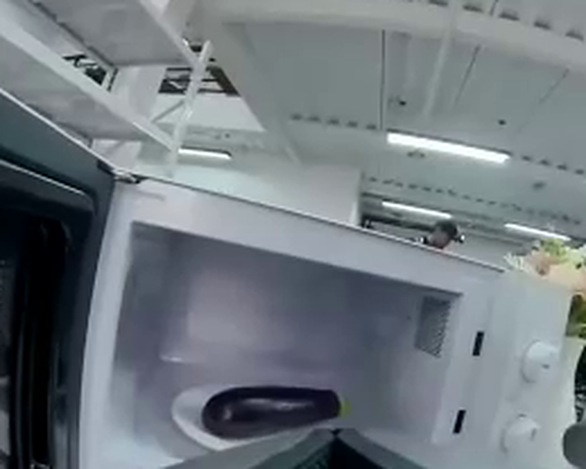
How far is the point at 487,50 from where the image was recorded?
218.5cm

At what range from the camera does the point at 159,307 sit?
46.3 centimetres

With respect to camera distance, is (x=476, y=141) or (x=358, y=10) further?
(x=476, y=141)

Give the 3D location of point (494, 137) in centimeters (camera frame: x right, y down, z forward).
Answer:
(218.5, -112.3, 332.9)

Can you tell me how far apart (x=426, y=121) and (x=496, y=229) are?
2008 millimetres

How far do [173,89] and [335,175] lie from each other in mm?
2751

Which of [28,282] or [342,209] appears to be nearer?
[28,282]

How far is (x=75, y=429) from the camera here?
0.19m

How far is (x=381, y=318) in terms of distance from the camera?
1.327ft

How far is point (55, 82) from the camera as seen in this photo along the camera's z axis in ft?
3.40

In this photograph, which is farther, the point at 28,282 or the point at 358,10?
the point at 358,10

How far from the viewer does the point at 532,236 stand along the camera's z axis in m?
4.01

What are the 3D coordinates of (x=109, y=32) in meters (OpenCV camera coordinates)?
(-0.858, -0.934, 1.406)

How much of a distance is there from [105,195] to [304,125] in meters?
4.33

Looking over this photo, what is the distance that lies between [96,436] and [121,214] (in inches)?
6.18

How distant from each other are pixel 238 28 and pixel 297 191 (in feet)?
7.29

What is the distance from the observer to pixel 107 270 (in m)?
0.22

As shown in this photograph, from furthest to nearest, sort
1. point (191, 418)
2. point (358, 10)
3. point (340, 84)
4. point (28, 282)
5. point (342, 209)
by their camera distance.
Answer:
point (342, 209) > point (340, 84) > point (358, 10) > point (191, 418) > point (28, 282)

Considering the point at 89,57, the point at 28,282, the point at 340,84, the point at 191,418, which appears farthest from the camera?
the point at 340,84

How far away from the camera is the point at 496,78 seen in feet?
8.00

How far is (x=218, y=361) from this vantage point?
1.567ft

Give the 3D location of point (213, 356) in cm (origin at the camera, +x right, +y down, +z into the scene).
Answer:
(-11.9, 17.8, 48.1)

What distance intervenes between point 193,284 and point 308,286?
169 millimetres
